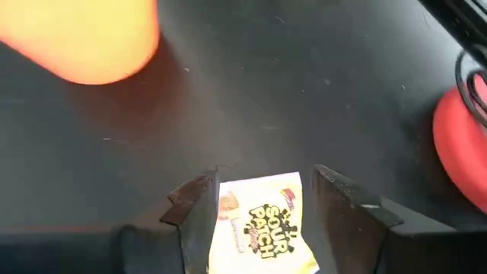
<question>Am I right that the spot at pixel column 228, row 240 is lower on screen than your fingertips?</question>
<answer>Yes.</answer>
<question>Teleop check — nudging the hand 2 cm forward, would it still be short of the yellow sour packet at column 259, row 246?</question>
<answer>Yes.</answer>
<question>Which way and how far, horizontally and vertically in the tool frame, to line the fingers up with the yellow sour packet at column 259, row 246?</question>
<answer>Right 0.3 cm and down 9.0 cm.</answer>
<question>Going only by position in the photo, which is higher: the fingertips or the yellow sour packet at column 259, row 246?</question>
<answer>The fingertips.</answer>
